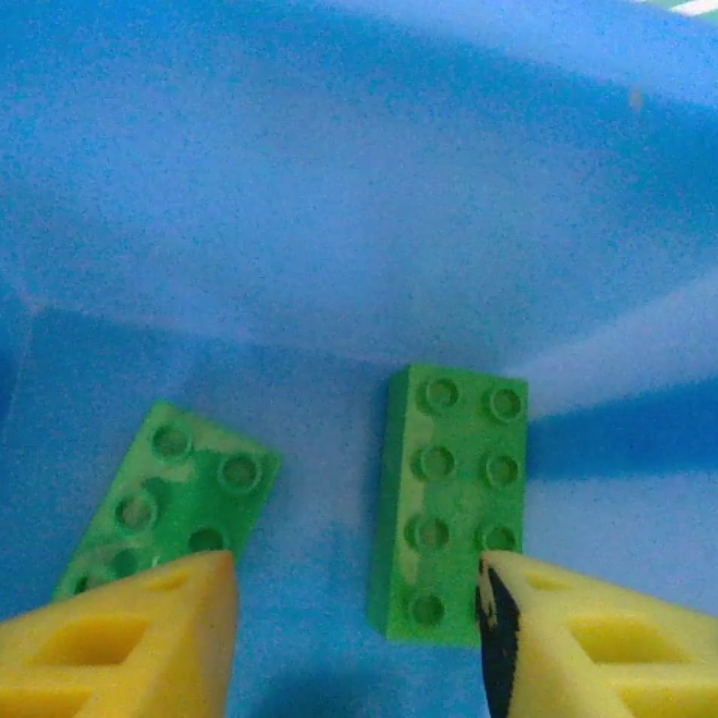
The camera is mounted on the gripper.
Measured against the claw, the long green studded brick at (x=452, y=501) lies right.
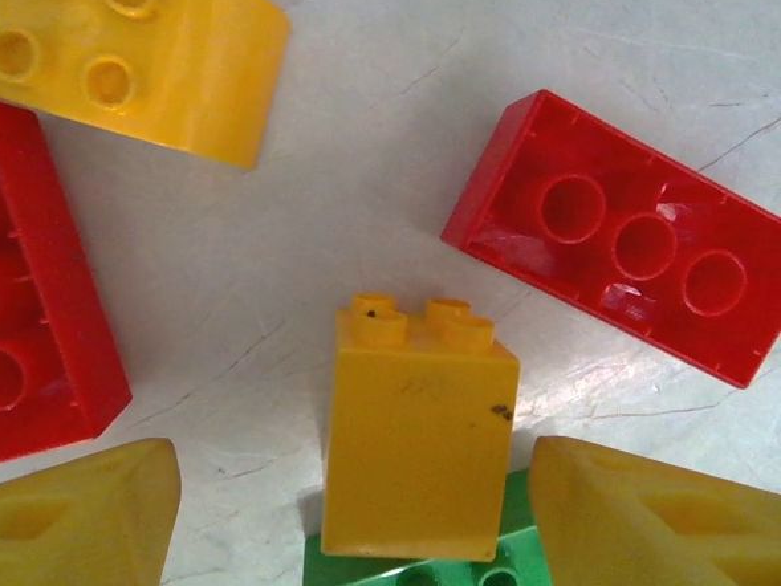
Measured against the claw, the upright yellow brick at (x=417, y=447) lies right.
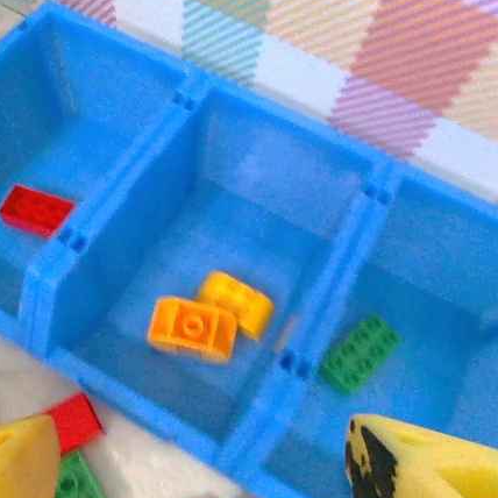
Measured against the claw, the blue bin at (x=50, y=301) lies left.
